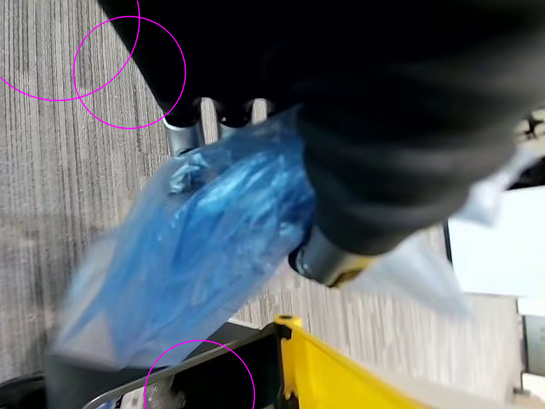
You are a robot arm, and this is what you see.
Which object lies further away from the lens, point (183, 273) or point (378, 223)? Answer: point (183, 273)
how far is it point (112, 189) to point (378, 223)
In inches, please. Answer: roughly 24.3 in
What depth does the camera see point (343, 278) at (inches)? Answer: roughly 3.9 in
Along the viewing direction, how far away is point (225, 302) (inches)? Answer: roughly 5.6 in
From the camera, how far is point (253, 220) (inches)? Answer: roughly 4.0 in
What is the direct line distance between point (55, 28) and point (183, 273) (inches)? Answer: roughly 26.2 in
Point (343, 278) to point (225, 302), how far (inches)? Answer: roughly 2.8 in
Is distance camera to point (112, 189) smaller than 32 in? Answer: yes
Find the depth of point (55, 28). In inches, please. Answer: roughly 20.0 in
